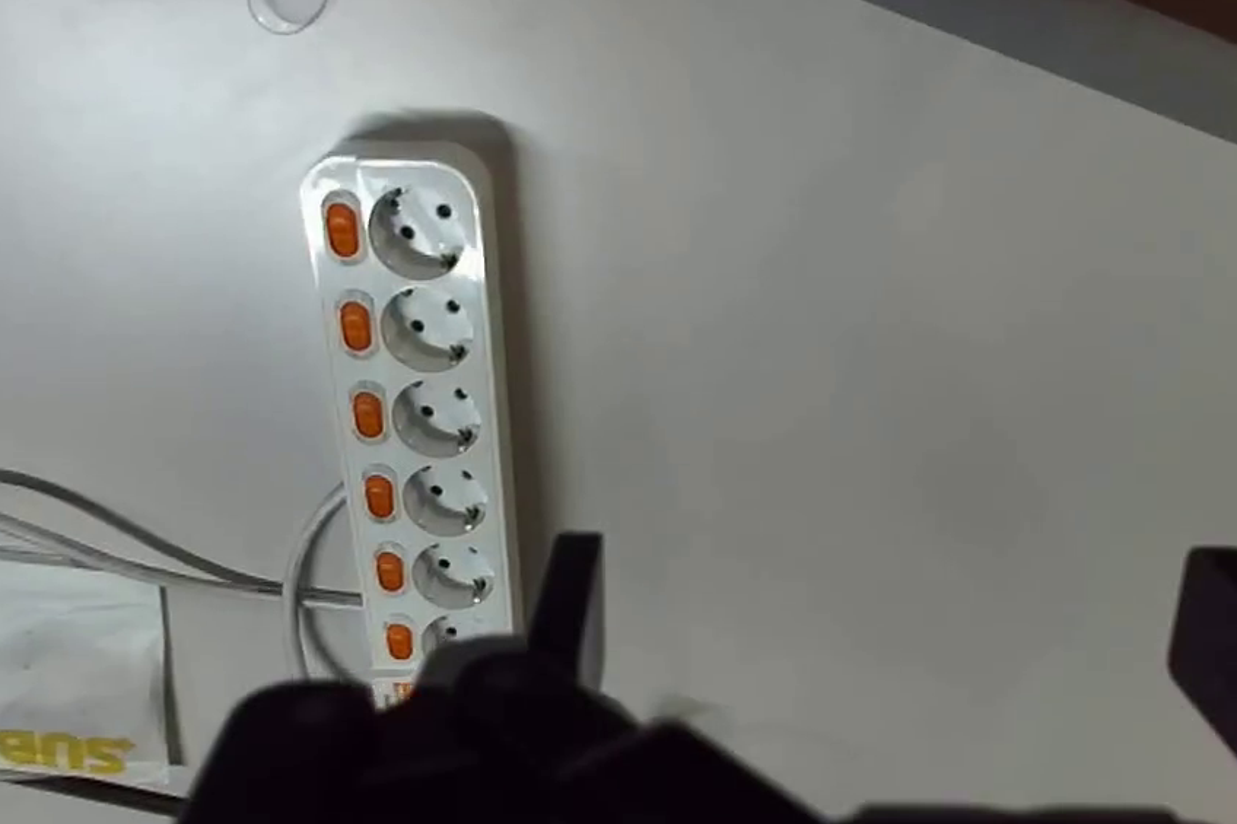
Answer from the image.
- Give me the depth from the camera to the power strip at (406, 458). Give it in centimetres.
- 48.9 cm
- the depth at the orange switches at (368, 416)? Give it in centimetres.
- 47.8 cm
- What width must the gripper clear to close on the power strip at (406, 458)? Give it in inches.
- 3.0 in
